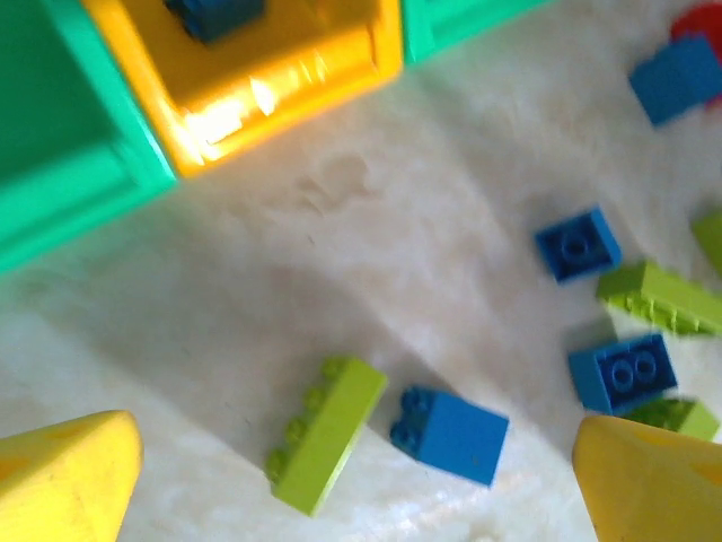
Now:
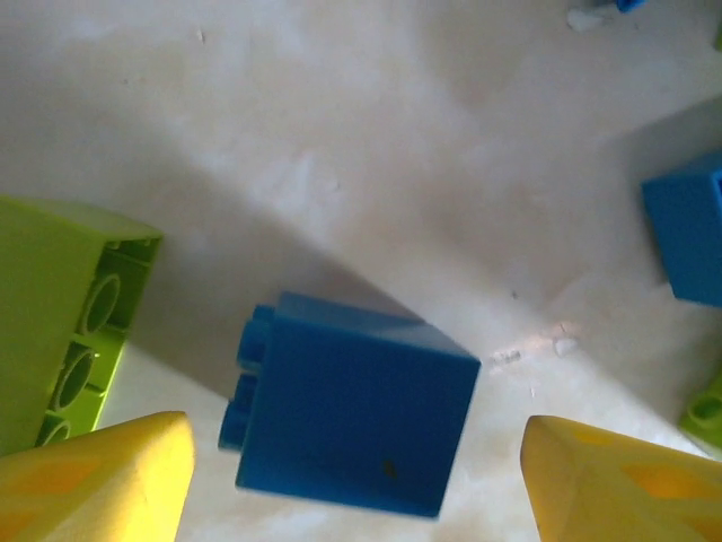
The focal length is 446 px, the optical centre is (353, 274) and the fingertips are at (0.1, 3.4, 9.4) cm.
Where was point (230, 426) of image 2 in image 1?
[401, 434]
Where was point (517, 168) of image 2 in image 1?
[514, 341]
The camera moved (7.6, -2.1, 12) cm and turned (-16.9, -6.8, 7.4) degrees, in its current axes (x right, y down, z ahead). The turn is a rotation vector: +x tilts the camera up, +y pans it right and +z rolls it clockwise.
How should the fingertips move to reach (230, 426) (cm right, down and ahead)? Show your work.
Same point in image 1: (401, 434)
Lens distortion: small
Corrected for the turn = (401, 434) rotated by (16.9, 6.8, -7.4) degrees = (463, 288)
Shift in x = 463 - 230 = 233 px
Pixels from centre = 463 - 353 = 110 px
Depth = (focal length * move right - pixels from centre * move ahead) / shift = (446 * 7.6 - 110 * 12) / 233 = (3389.6 - 1320) / 233 = 2069.6 / 233 = 8.9 cm
Right of the camera = (x - centre x) * depth / focal length = (230 - 353) * 8.9 / 446 = -2.5 cm
Down from the camera = (y - centre y) * depth / focal length = (426 - 274) * 8.9 / 446 = 3.0 cm
Offset = (right, down, depth) - fingertips = (-2.5, 3.0, 8.9) - (0.1, 3.4, 9.4) = (-2.6, -0.4, -0.5) cm
Between the fingers? maybe
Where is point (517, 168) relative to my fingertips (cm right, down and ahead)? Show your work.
Same point in image 1: (514, 341)
Lens distortion: small
Corrected for the turn = (514, 341) rotated by (16.9, 6.8, -7.4) degrees = (577, 182)
Shift in x = 577 - 517 = 60 px
Pixels from centre = 577 - 353 = 224 px
Depth = (focal length * move right - pixels from centre * move ahead) / shift = (446 * 7.6 - 224 * 12) / 60 = (3389.6 - 2688) / 60 = 701.6 / 60 = 11.7 cm
Right of the camera = (x - centre x) * depth / focal length = (517 - 353) * 11.7 / 446 = 4.3 cm
Down from the camera = (y - centre y) * depth / focal length = (168 - 274) * 11.7 / 446 = -2.8 cm
Offset = (right, down, depth) - fingertips = (4.3, -2.8, 11.7) - (0.1, 3.4, 9.4) = (4.2, -6.2, 2.3) cm
Between the fingers? no
